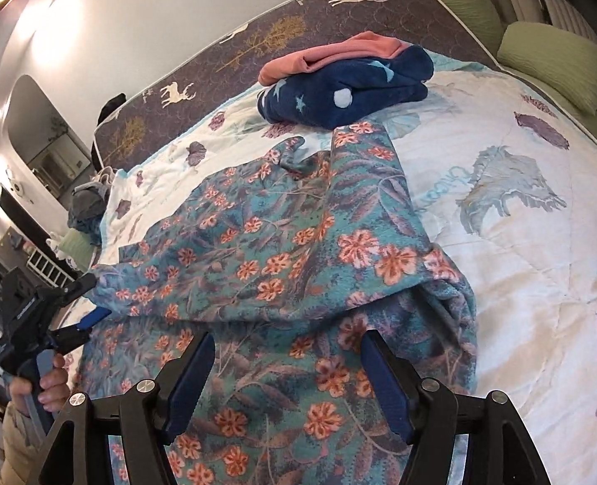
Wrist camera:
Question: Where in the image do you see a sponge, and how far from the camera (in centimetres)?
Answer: I'd need a view that shows the sponge, and this one doesn't.

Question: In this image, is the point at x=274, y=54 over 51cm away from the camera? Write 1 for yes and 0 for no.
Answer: 1

